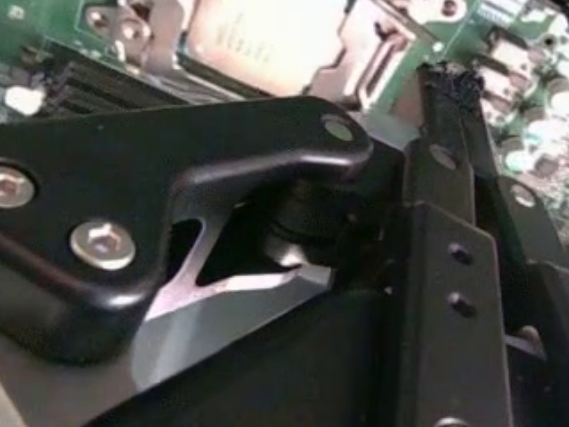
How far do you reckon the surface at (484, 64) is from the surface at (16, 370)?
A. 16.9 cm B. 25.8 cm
A. 16.9 cm

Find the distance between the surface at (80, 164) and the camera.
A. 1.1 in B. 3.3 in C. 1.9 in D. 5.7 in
B. 3.3 in

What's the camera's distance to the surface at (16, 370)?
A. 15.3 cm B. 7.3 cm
B. 7.3 cm

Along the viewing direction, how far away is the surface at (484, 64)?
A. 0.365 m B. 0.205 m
B. 0.205 m

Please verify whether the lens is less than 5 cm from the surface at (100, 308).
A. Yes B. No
B. No

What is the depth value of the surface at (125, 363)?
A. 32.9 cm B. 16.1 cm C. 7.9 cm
C. 7.9 cm

